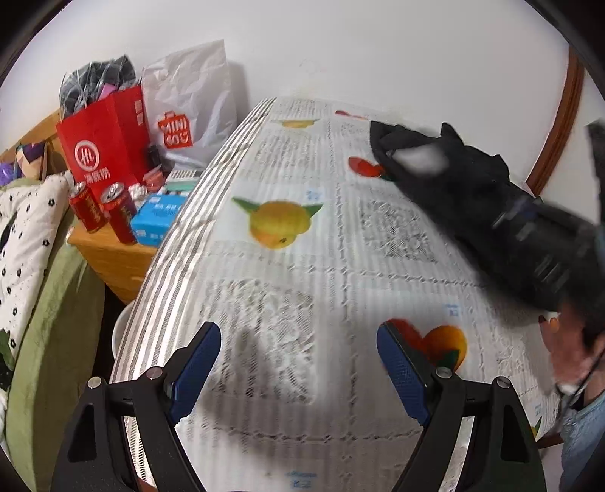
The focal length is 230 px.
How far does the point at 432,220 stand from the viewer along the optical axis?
237 mm

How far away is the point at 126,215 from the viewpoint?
348mm

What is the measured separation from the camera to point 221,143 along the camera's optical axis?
1.658ft

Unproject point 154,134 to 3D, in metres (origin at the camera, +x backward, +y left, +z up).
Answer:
(-0.450, 0.377, 0.328)

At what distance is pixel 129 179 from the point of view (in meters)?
0.44

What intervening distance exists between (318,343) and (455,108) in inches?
28.79

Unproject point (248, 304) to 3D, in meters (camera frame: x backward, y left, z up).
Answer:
(-0.158, 0.036, -0.029)

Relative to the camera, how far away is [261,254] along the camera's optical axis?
7.28 inches

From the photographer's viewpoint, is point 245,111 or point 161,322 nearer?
point 161,322

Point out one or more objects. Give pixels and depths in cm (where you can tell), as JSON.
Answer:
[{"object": "blue box", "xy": [159, 220], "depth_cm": 35.7}, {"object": "white MINISO bag", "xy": [189, 110], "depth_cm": 41.0}, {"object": "red bag", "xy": [106, 140]}, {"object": "garment", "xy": [473, 193]}, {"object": "white lace fruit-print cloth", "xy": [287, 265]}, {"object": "wooden nightstand", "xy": [110, 250], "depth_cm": 39.8}]

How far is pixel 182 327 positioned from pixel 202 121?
51.4cm

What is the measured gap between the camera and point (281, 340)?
14.4 cm

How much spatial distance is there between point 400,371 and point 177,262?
174 millimetres

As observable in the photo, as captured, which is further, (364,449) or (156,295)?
(156,295)

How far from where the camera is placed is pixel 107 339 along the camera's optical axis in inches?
21.76

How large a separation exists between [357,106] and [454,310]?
57.3 cm

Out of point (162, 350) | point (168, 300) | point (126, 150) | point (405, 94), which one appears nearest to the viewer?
point (162, 350)

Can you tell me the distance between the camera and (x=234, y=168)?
26.1cm
